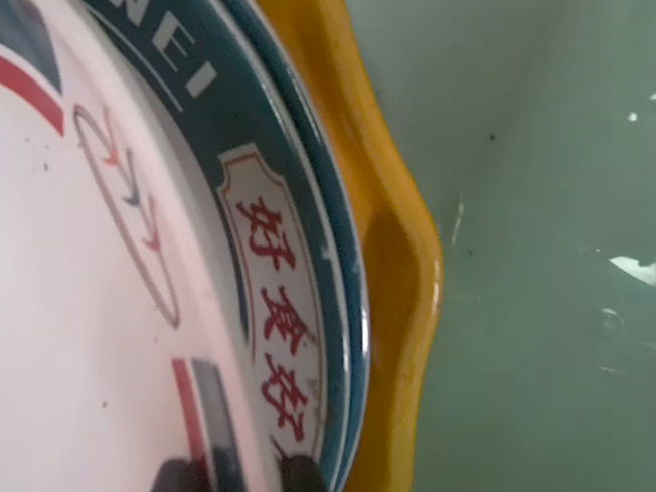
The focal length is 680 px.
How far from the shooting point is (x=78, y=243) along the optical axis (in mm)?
117

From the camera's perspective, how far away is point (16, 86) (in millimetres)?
109

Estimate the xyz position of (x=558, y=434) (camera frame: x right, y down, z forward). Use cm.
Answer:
(4.7, 3.5, 16.1)

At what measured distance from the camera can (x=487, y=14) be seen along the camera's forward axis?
0.126 m

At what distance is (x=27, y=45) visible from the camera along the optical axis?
10.0 cm

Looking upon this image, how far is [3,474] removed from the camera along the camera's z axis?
149 millimetres

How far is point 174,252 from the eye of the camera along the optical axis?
78 millimetres

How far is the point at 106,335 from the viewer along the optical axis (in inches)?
4.72

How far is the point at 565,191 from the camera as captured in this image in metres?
0.137

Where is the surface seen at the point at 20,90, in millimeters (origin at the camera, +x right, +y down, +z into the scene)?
(-54, -25, 109)

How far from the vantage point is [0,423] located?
0.145 m
